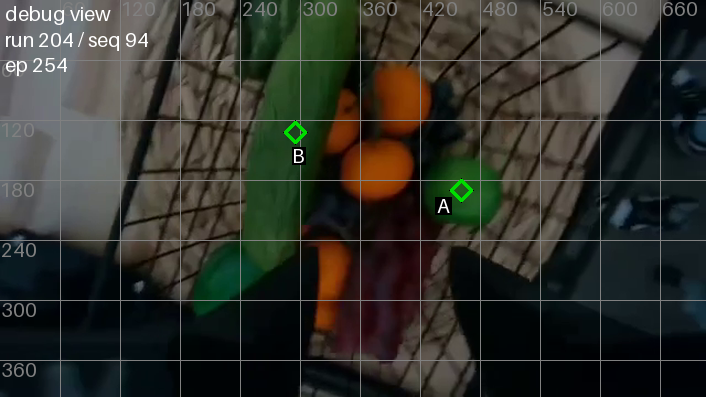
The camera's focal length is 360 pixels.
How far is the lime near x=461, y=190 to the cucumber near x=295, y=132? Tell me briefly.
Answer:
11.3 centimeters or so.
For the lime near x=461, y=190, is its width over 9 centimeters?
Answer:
no
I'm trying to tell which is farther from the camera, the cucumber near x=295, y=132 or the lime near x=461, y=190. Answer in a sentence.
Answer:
The lime is the farther one.
